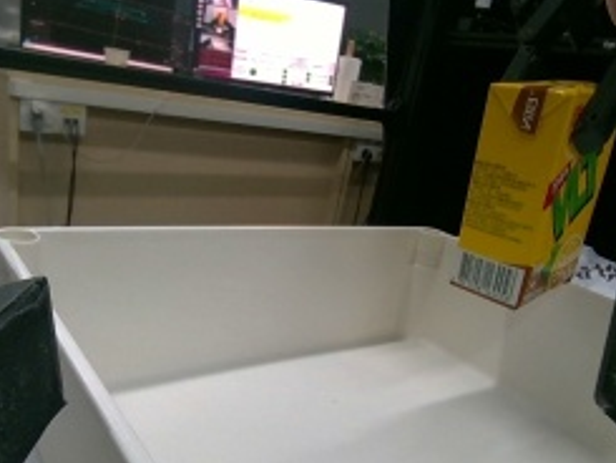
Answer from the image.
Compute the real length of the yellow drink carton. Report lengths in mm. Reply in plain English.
108 millimeters.
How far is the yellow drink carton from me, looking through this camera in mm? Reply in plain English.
About 257 millimeters from the camera.
